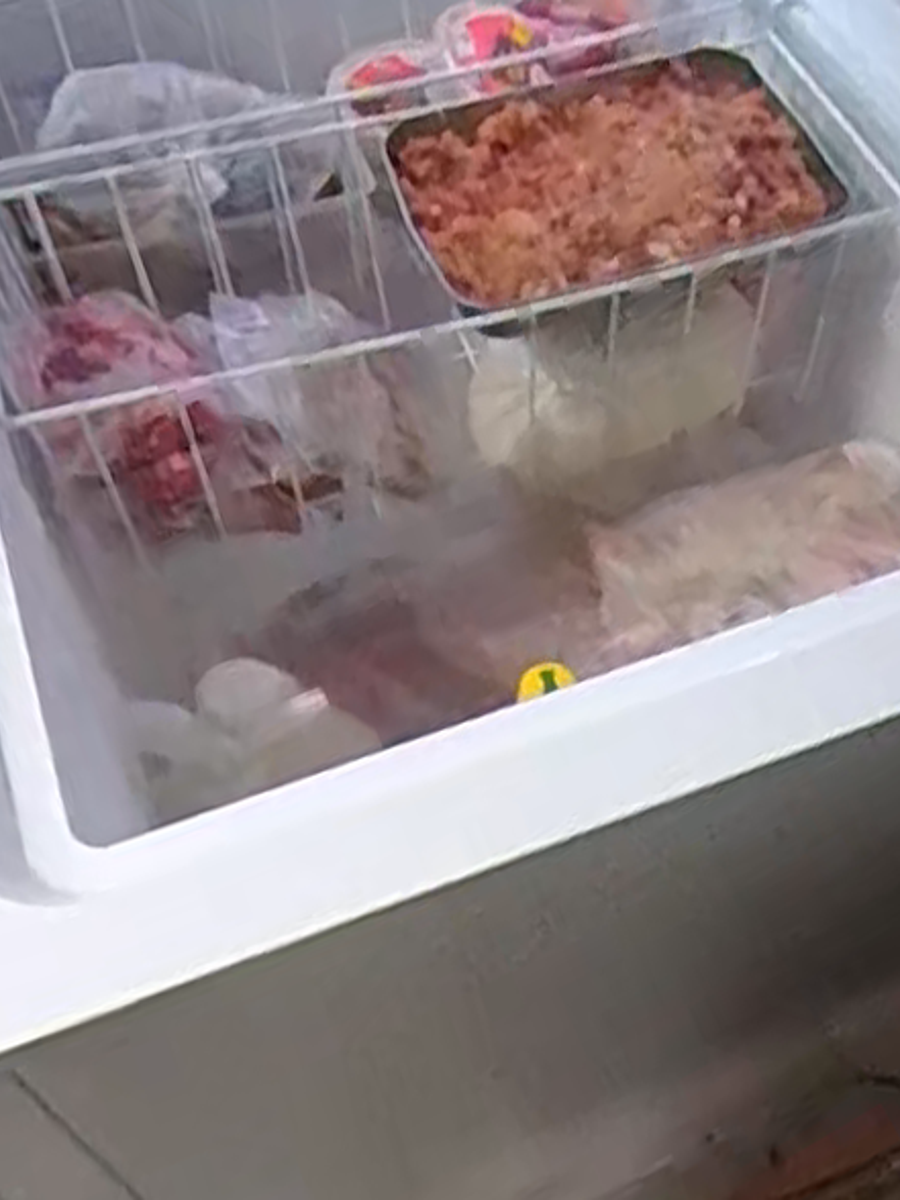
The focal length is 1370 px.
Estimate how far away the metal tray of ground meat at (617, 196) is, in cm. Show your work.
Endpoints: (409, 228), (804, 128)
Actual size ≈ 25.3 cm
Apparent size = sqrt((804 - 409)^2 + (228 - 128)^2) = 407 px
Depth = focal length * actual size / apparent size = 1370 * 25.3 / 407 = 85.2 cm
